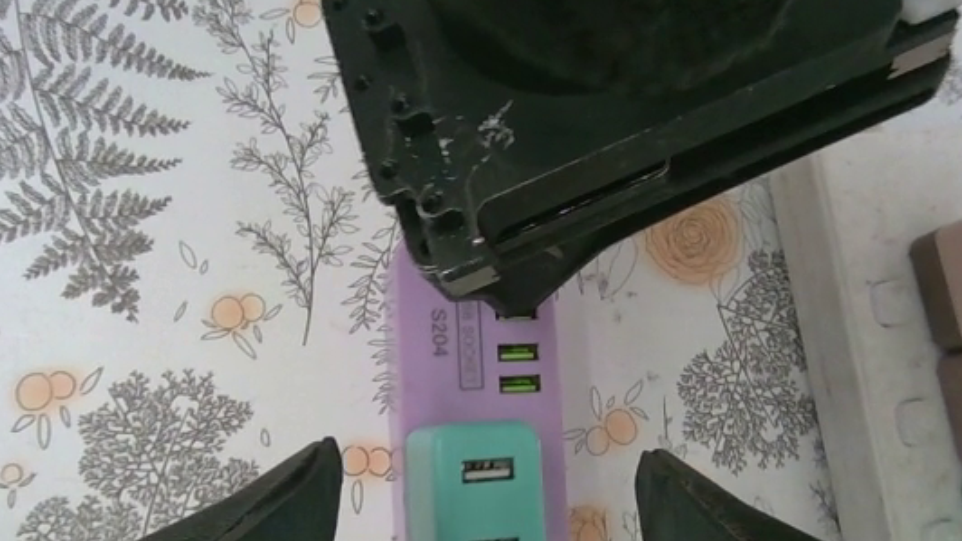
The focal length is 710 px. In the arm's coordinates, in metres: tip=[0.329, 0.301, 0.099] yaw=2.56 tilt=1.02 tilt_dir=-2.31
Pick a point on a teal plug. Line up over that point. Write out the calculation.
Teal plug: pixel (474, 491)
Where the gripper would land: (469, 463)
Error right in the picture ≈ 0.002 m
Error up in the picture ≈ -0.006 m
Picture right, in the arm's axes = (cos(yaw), sin(yaw)) = (cos(2.56), sin(2.56)) = (-0.836, 0.549)
Picture up, in the arm's axes = (-sin(yaw), cos(yaw)) = (-0.549, -0.836)
Move = error right × picture right + error up × picture up = 0.002 × (-0.836, 0.549) + (-0.006) × (-0.549, -0.836) = (0.002, 0.006) m
New position = tip + move = (0.329, 0.301) + (0.002, 0.006) = (0.331, 0.307) m
Length of the move = √(0.002² + 0.006²) = 0.006 m
Lined up before the move (within 0.02 m)? 0.006 < 0.02, so yes
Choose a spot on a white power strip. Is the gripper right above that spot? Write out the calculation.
White power strip: pixel (879, 189)
Where the gripper would land: (469, 463)
Error right in the picture ≈ 0.152 m
Error up in the picture ≈ 0.095 m
Picture right, in the arm's axes = (cos(yaw), sin(yaw)) = (cos(2.56), sin(2.56)) = (-0.836, 0.549)
Picture up, in the arm's axes = (-sin(yaw), cos(yaw)) = (-0.549, -0.836)
Move = error right × picture right + error up × picture up = 0.152 × (-0.836, 0.549) + 0.095 × (-0.549, -0.836) = (-0.179, 0.004) m
New position = tip + move = (0.329, 0.301) + (-0.179, 0.004) = (0.150, 0.305) m
Length of the move = √((-0.179)² + 0.004²) = 0.179 m
Lined up (within 0.02 m)? 0.179 ≥ 0.02, so no
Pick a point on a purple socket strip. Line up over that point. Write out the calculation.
Purple socket strip: pixel (449, 370)
Where the gripper would land: (469, 463)
Error right in the picture ≈ 0.000 m
Error up in the picture ≈ 0.027 m
Picture right, in the arm's axes = (cos(yaw), sin(yaw)) = (cos(2.56), sin(2.56)) = (-0.836, 0.549)
Picture up, in the arm's axes = (-sin(yaw), cos(yaw)) = (-0.549, -0.836)
Move = error right × picture right + error up × picture up = 0.000 × (-0.836, 0.549) + 0.027 × (-0.549, -0.836) = (-0.015, -0.023) m
New position = tip + move = (0.329, 0.301) + (-0.015, -0.023) = (0.314, 0.278) m
Length of the move = √((-0.015)² + (-0.023)²) = 0.027 m
Lined up before the move (within 0.02 m)? 0.027 ≥ 0.02, so no
